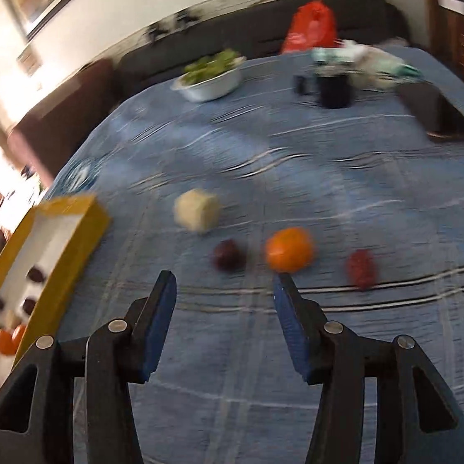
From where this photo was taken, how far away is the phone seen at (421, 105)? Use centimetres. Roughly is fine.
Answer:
Close to 24 cm.
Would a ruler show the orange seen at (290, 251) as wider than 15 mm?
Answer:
yes
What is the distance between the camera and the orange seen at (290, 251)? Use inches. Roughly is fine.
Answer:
7 in.
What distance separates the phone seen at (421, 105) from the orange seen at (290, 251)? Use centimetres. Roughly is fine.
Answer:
That's roughly 28 cm.
